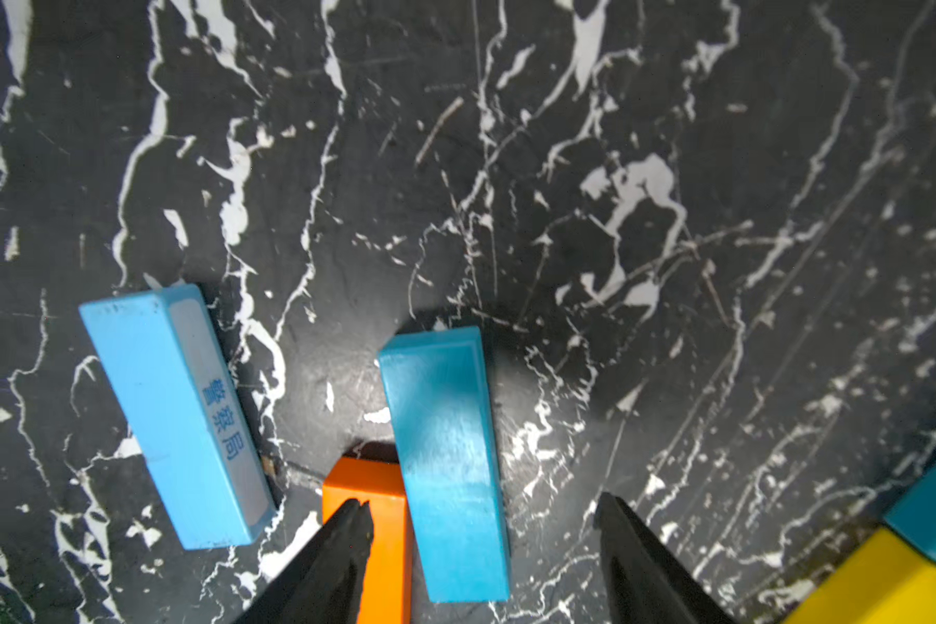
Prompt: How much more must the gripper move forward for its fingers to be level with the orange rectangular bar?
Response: 2 cm or so.

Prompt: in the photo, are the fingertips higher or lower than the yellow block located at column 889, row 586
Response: In the photo, the fingertips appear higher than the yellow block located at column 889, row 586.

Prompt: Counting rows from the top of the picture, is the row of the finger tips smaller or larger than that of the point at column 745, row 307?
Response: The row number is larger for the finger tips.

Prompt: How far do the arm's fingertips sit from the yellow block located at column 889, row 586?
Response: 13 cm from the fingertips.

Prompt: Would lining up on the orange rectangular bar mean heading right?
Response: No.

